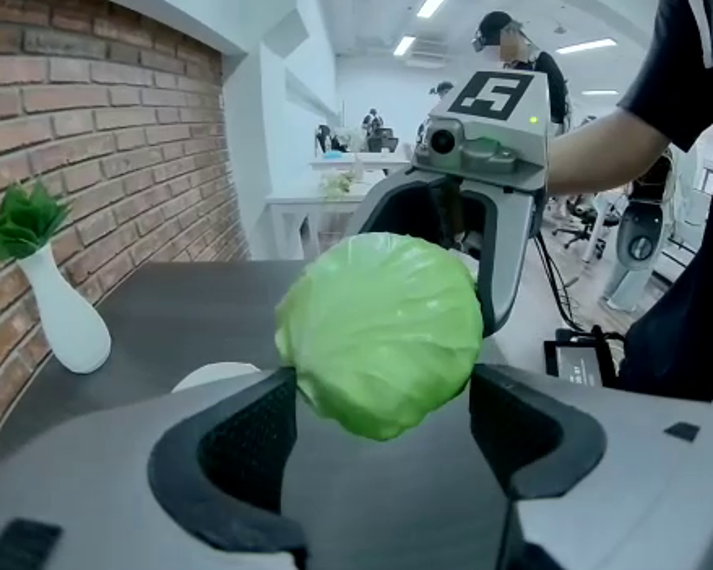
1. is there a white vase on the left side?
yes, there's a white vase with green leaves in it on the left.
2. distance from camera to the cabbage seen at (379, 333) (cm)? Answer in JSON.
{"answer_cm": 7.6}
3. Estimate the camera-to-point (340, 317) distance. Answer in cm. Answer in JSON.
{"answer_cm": 8.0}
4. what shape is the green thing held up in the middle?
it's roundish, like a slightly lumpy ball.
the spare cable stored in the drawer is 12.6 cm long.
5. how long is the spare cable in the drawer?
12.6 cm
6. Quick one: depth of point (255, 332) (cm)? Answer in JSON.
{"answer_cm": 40.2}
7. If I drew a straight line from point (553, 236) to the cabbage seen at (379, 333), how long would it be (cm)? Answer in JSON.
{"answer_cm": 342.2}
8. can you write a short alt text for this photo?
a green cabbage held up by grippers over a dark table next to a brick wall.
